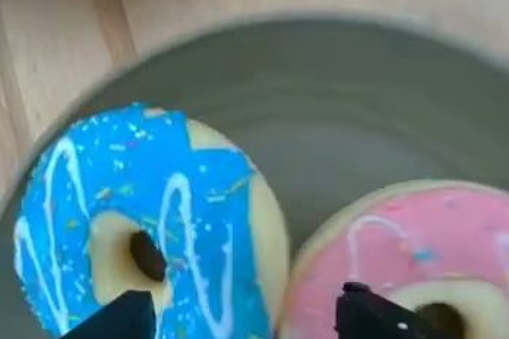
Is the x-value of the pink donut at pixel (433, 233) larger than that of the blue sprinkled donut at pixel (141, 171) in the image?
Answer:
yes
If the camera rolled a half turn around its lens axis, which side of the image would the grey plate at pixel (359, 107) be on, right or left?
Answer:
left
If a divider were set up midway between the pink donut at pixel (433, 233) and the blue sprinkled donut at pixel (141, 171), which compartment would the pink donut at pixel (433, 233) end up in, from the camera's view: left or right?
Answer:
right
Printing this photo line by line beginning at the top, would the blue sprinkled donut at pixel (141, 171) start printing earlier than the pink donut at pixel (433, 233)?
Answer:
yes
